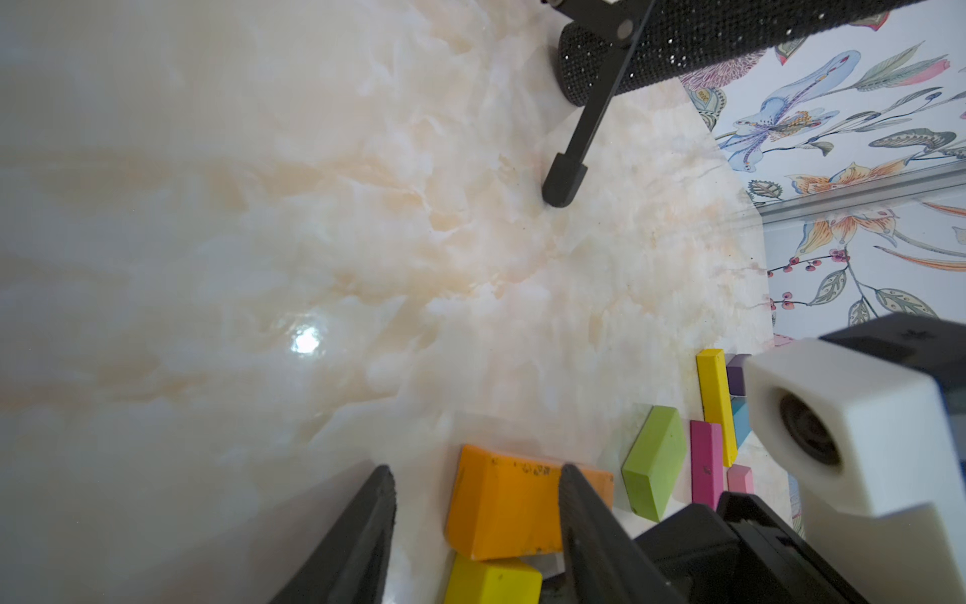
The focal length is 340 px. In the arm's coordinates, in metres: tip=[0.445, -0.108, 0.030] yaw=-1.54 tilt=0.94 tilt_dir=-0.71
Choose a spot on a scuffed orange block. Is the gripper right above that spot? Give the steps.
Scuffed orange block: at (502, 503)
Spot straight below the gripper: (436, 469)
Gap right in the image ≈ 0.017 m
Gap up in the image ≈ -0.010 m
Image right, in the arm's axes = (cos(yaw), sin(yaw)) = (cos(-1.54), sin(-1.54)) = (0.031, -1.000)
Image up, in the arm's axes = (-sin(yaw), cos(yaw)) = (1.000, 0.031)
Move = gap right * image right + gap up * image up = 0.017 * (0.031, -1.000) + (-0.010) * (1.000, 0.031) = (-0.009, -0.017) m
Target = tip + move = (0.445, -0.108) + (-0.009, -0.017) = (0.436, -0.125) m
Length of the move = sqrt((-0.009)^2 + (-0.017)^2) = 0.019 m
Lined up (within 0.02 m)? 0.019 < 0.02, so yes
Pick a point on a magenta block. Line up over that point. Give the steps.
Magenta block: at (706, 459)
Spot straight below the gripper: (436, 469)
Gap right in the image ≈ 0.251 m
Gap up in the image ≈ -0.041 m (as if seen from straight overhead; perspective puts the point's pixel above the landing spot)
Image right, in the arm's axes = (cos(yaw), sin(yaw)) = (cos(-1.54), sin(-1.54)) = (0.031, -1.000)
Image up, in the arm's axes = (-sin(yaw), cos(yaw)) = (1.000, 0.031)
Move = gap right * image right + gap up * image up = 0.251 * (0.031, -1.000) + (-0.041) * (1.000, 0.031) = (-0.033, -0.252) m
Target = tip + move = (0.445, -0.108) + (-0.033, -0.252) = (0.412, -0.360) m
Length of the move = sqrt((-0.033)^2 + (-0.252)^2) = 0.254 m
Lined up before moving (within 0.02 m)? 0.254 >= 0.02, so no
